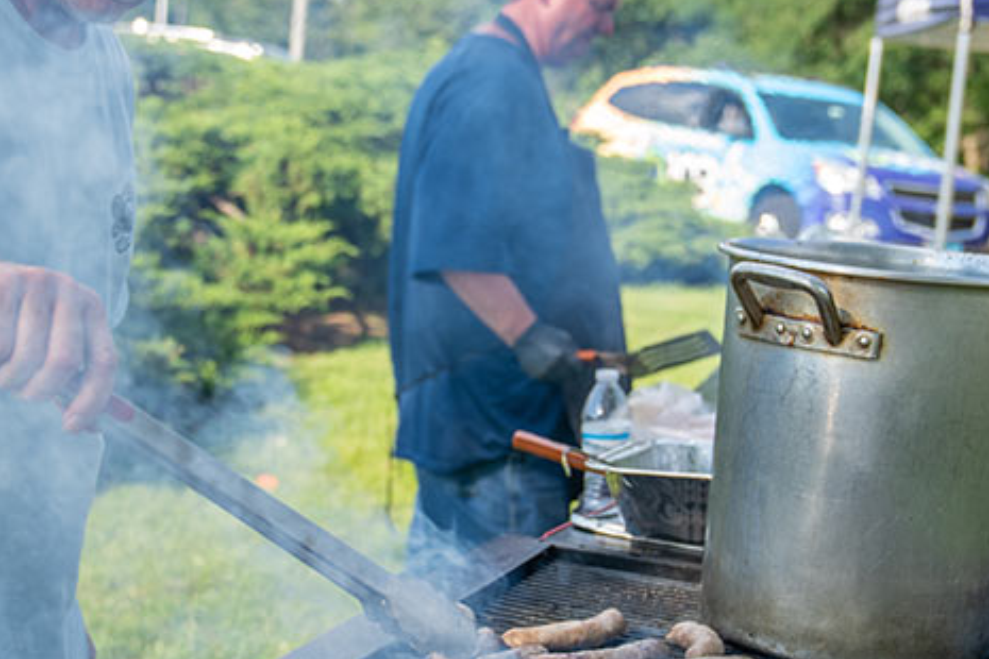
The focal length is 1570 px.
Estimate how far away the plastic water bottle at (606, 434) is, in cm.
355.3
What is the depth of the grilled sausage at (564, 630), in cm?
234.6
